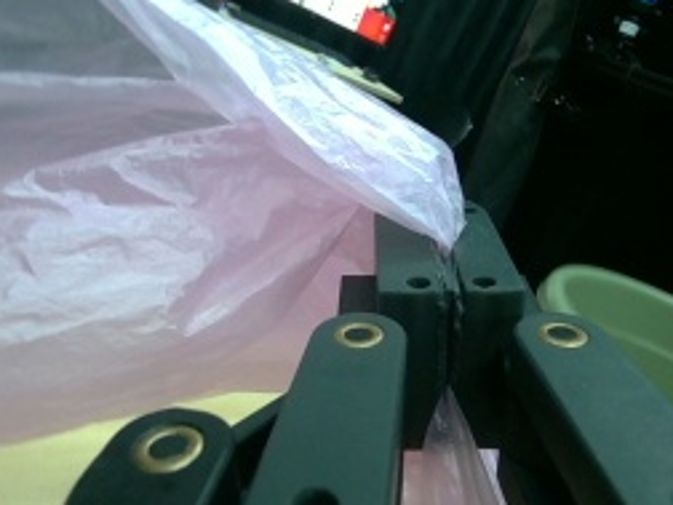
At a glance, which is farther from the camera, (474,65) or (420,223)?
(474,65)

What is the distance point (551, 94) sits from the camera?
1515mm

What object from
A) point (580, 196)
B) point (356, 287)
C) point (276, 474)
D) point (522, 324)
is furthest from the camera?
point (580, 196)

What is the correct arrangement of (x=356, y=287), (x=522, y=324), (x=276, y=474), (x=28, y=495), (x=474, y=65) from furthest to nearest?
(x=474, y=65), (x=28, y=495), (x=356, y=287), (x=522, y=324), (x=276, y=474)

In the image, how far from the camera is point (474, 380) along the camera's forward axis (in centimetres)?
8.6

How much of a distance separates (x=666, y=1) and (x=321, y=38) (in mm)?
1184

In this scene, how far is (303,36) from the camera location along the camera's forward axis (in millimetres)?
2073

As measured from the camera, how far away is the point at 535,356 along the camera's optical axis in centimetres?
6.9

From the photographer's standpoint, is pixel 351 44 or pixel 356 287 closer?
pixel 356 287

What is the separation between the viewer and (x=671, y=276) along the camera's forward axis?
3.921 feet

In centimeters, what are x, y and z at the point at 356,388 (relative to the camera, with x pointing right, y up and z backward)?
(0.2, -1.5, -6.5)

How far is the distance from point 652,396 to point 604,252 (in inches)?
56.61

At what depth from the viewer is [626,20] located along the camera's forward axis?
4.548 feet

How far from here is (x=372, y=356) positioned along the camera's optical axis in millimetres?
71

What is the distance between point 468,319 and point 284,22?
2.114m

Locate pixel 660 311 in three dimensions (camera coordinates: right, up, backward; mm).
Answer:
(196, -36, -336)

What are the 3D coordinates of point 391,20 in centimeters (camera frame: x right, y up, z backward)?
(21.5, 90.1, -221.2)

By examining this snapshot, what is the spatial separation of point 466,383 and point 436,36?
2594 mm

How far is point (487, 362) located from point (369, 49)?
232.3 cm

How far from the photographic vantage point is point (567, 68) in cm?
150.8

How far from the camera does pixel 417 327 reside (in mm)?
85

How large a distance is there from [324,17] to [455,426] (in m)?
2.183
